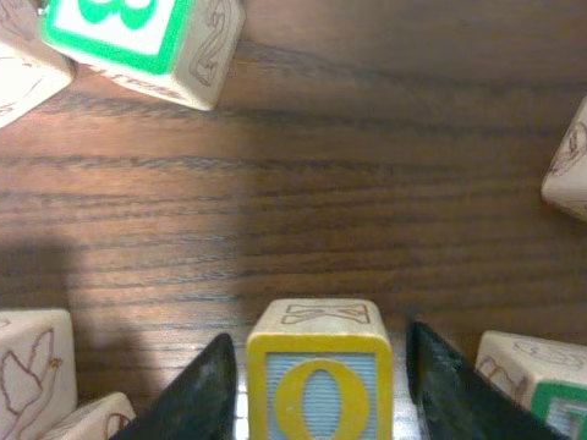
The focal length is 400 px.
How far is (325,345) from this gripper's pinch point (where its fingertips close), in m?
0.018

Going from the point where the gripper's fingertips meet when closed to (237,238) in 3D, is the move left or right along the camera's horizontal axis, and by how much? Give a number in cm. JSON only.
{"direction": "left", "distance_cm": 2.0}

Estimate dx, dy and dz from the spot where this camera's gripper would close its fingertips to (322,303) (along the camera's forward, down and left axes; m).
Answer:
(0.010, -0.012, -0.004)

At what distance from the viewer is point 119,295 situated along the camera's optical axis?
117mm

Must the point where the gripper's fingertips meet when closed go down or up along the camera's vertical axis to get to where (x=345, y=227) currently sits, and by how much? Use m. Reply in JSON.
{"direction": "up", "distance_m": 0.032}

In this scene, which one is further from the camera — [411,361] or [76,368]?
[76,368]

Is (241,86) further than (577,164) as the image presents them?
Yes

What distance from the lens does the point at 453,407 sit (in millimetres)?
66

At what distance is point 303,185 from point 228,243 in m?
0.027

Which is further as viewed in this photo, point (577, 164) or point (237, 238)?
point (237, 238)

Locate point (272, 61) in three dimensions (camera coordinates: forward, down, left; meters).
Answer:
(0.110, -0.044, 0.006)

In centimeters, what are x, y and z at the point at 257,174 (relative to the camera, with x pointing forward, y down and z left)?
(11.1, -1.3, 1.0)

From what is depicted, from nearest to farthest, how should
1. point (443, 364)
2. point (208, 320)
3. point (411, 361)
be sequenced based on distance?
point (443, 364) → point (411, 361) → point (208, 320)

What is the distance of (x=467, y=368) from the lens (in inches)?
2.73

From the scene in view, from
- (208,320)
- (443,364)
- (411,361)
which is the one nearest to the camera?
(443,364)

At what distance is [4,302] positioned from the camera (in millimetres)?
121

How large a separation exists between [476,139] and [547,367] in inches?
2.29

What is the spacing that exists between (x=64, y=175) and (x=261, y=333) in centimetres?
7.9

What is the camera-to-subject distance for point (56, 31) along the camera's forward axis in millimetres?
85

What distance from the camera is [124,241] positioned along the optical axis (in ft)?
0.381

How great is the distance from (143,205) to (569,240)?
0.118 m

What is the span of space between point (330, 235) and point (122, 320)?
6.5cm

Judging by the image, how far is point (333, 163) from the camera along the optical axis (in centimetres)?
10.9

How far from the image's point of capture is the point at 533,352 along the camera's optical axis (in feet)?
0.299

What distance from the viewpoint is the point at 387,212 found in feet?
0.354

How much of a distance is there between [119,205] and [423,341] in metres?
0.090

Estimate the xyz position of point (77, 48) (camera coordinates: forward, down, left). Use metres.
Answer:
(0.085, -0.036, 0.045)
